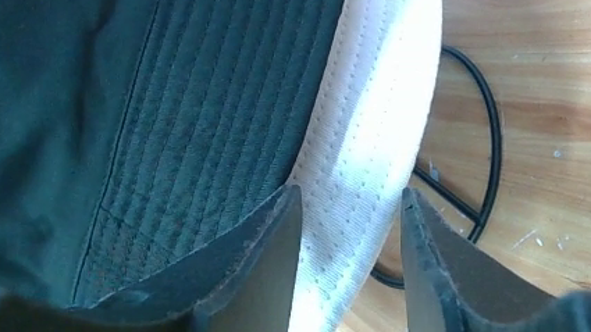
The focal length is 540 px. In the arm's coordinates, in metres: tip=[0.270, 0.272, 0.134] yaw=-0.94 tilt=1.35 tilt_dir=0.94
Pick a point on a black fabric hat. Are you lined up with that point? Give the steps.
Black fabric hat: pixel (134, 27)
Spot straight below the gripper: (356, 203)
Offset right in the image ~ -0.045 m
Offset up in the image ~ 0.057 m
Image right, in the arm's axes = (cos(yaw), sin(yaw)) = (cos(-0.94), sin(-0.94)) = (0.590, -0.808)
Image up, in the arm's axes = (-sin(yaw), cos(yaw)) = (0.808, 0.590)
Move = offset right * image right + offset up * image up = -0.045 * (0.590, -0.808) + 0.057 * (0.808, 0.590) = (0.020, 0.070) m
Goal = tip + move = (0.270, 0.272) + (0.020, 0.070) = (0.290, 0.342) m
Length of the move = sqrt(0.020**2 + 0.070**2) = 0.073 m
Lined up (within 0.02 m)? 0.073 >= 0.02, so no
